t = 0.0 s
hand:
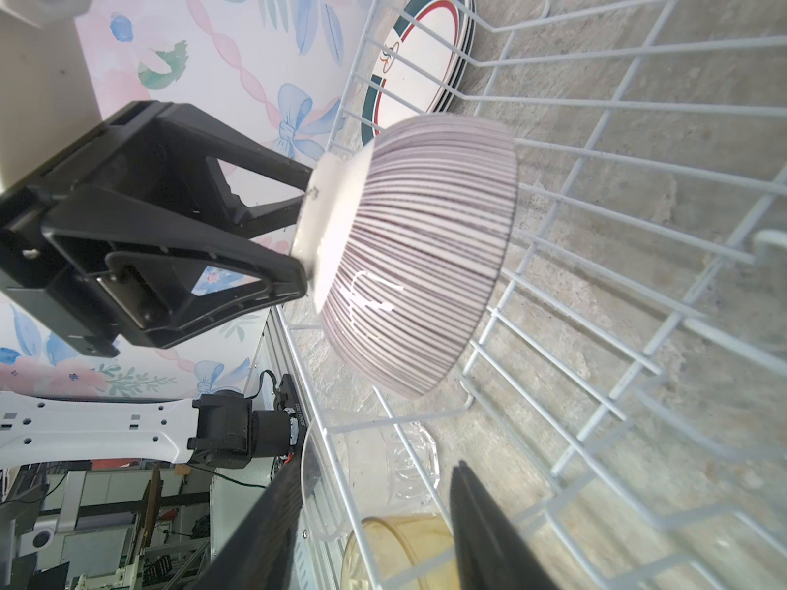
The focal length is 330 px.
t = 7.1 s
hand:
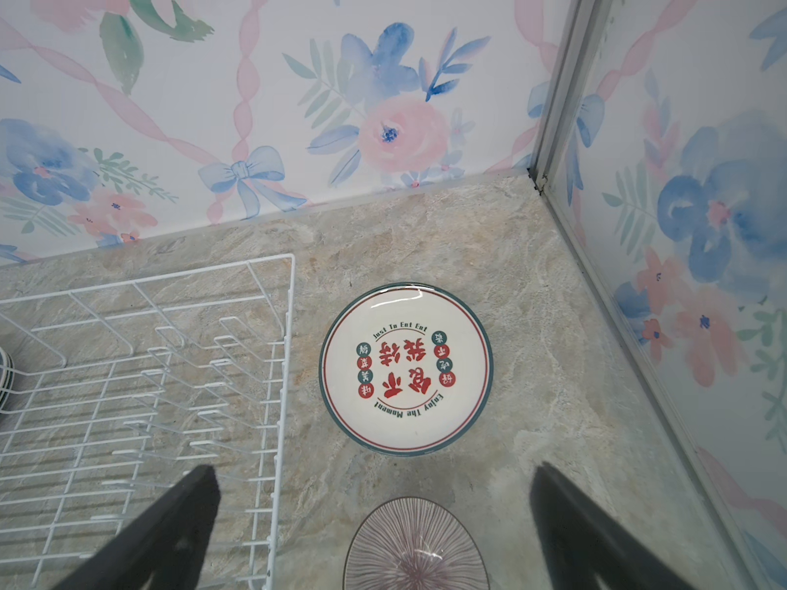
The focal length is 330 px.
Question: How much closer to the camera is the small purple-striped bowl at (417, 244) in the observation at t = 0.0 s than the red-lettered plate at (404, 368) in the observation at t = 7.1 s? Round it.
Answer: 0.30 m.

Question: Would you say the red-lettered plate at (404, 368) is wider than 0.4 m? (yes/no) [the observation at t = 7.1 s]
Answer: No.

